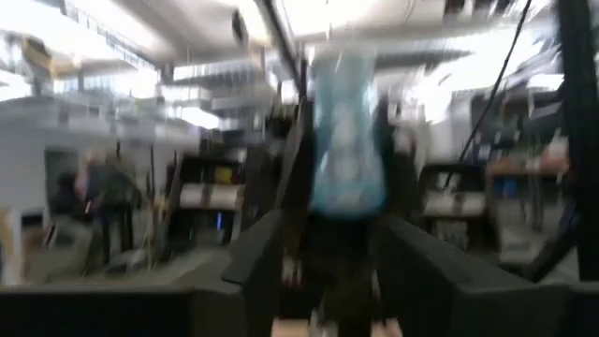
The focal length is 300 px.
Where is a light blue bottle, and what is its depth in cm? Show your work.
Position in the image: (348, 190)
Opposite edges: (315, 135), (376, 136)
Apparent size = sqrt((376 - 315)^2 + (136 - 135)^2) = 61 px
True size: about 2.1 cm
Distance from the camera = focal length * true size / apparent size = 300 * 2.1 / 61 = 10.3 cm
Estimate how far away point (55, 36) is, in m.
3.197
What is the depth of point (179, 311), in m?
0.036
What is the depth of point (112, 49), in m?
3.457
